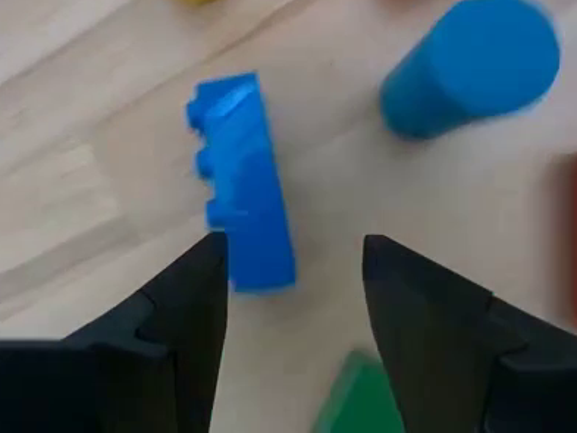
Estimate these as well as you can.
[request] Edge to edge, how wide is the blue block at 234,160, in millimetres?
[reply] 19 millimetres
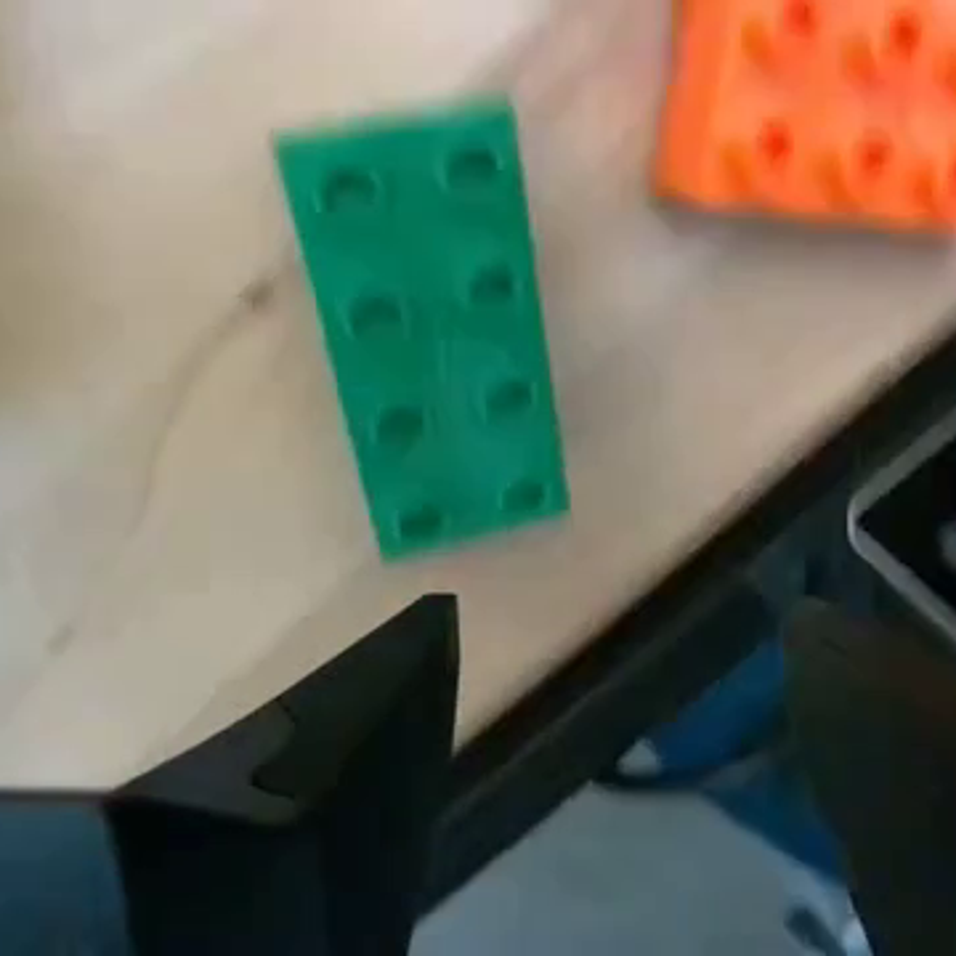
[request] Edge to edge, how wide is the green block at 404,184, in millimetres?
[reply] 31 millimetres
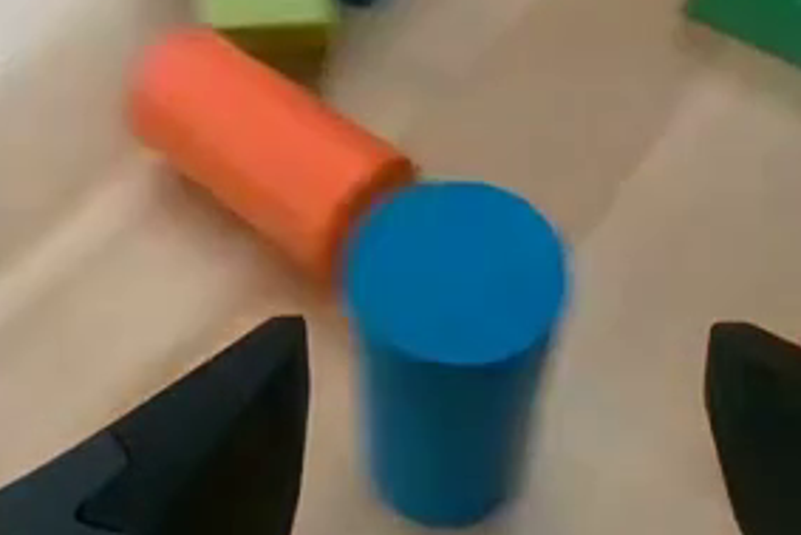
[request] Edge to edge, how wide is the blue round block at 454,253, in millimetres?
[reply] 24 millimetres
